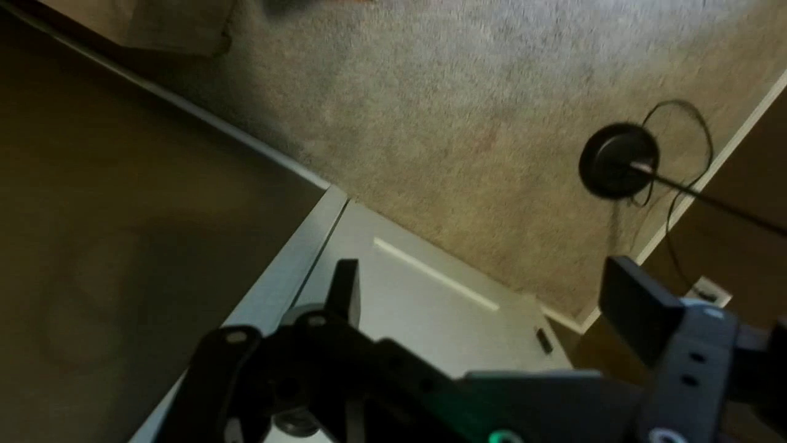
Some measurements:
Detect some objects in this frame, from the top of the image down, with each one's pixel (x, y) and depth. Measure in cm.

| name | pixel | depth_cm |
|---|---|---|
| white wall outlet | [719, 296] | 96.1 |
| white door | [460, 320] | 94.7 |

